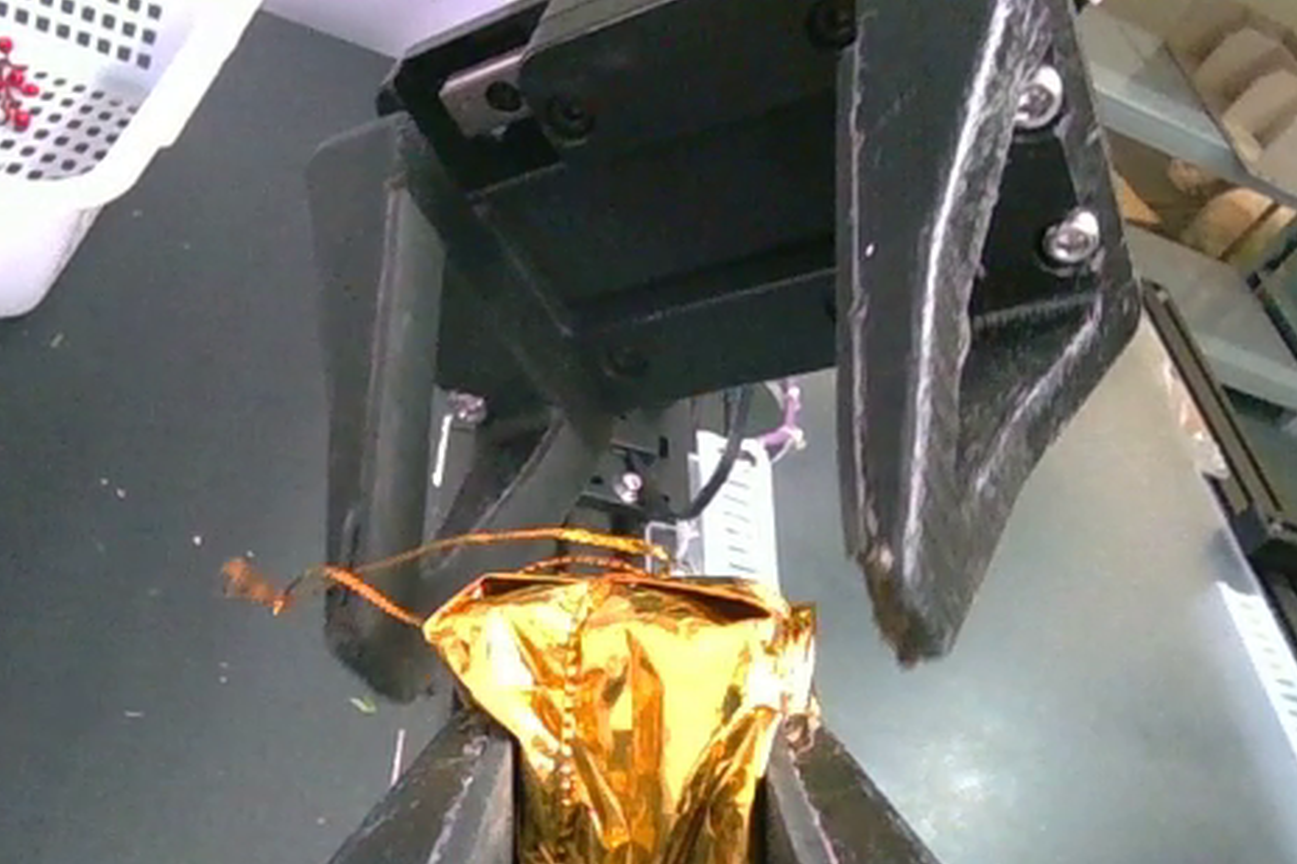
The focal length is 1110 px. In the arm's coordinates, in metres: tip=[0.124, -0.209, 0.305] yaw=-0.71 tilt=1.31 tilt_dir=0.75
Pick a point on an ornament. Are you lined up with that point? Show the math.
Ornament: at (633, 789)
Going straight down, the gripper lands at: (642, 771)
Error right in the image ≈ -0.002 m
Error up in the image ≈ -0.004 m
Image right, in the arm's axes = (cos(yaw), sin(yaw)) = (cos(-0.71), sin(-0.71)) = (0.758, -0.652)
Image up, in the arm's axes = (-sin(yaw), cos(yaw)) = (0.652, 0.758)
Move = error right · image right + error up · image up = -0.002 · (0.758, -0.652) + (-0.004) · (0.652, 0.758) = (-0.004, -0.002) m
New position = tip + move = (0.124, -0.209) + (-0.004, -0.002) = (0.120, -0.211) m
Length of the move = √((-0.004)² + (-0.002)²) = 0.004 m
Lined up (within 0.02 m)? 0.004 < 0.02, so yes
